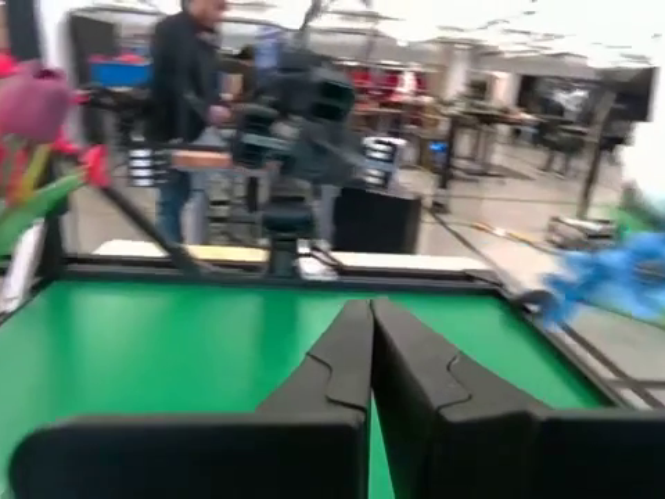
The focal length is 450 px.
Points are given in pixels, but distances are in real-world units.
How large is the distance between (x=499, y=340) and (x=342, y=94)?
40.5 centimetres

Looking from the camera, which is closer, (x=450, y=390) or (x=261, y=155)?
(x=450, y=390)

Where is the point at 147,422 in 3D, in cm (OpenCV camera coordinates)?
(-1.5, 1.4, 3.5)

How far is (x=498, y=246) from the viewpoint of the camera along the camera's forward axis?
365.1 centimetres

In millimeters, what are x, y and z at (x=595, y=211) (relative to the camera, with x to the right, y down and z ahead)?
(2212, -322, 3850)

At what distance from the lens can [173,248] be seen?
71.6 centimetres

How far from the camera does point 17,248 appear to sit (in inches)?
24.74

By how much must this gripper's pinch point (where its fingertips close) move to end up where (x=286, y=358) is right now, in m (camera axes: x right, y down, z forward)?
(-0.065, 0.117, 0.452)

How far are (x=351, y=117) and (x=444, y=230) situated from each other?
352.3cm

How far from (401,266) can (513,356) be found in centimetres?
28.7

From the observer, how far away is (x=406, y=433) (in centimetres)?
7.7

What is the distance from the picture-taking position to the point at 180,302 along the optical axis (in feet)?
2.228

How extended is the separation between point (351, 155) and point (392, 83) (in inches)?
187.68

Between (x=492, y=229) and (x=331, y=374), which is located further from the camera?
(x=492, y=229)

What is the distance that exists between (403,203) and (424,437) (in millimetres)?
2674

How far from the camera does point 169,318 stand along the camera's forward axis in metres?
0.631

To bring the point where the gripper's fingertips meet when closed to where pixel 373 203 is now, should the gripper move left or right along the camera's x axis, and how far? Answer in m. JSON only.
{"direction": "right", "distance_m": 0.236}

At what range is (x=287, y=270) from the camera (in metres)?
0.738

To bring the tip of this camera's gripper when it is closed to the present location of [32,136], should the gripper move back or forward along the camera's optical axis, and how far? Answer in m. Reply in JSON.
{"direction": "forward", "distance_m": 0.126}

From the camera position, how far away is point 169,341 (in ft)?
1.891

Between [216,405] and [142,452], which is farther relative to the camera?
[216,405]

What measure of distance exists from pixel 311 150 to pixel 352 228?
7.445 ft

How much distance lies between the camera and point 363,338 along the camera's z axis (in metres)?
0.083

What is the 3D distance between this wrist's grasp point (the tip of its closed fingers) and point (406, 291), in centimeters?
68.3

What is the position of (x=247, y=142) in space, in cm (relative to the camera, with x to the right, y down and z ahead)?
(-8.4, -10.6, 44.3)

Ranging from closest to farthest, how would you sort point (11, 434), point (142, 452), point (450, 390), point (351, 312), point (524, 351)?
point (142, 452) → point (450, 390) → point (351, 312) → point (11, 434) → point (524, 351)

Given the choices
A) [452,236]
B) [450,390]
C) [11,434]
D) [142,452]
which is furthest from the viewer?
[452,236]
